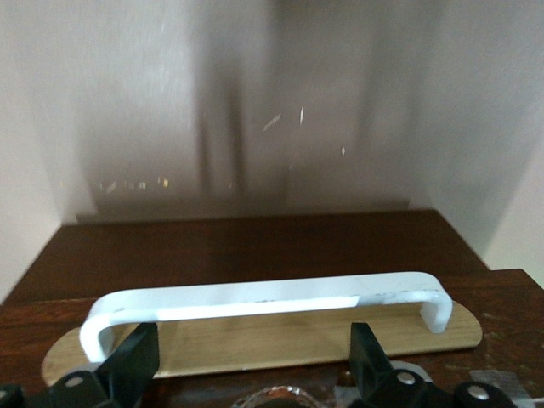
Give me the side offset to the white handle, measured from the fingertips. right by 4.0 cm
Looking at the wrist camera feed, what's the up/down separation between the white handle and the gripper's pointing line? up by 2.4 cm
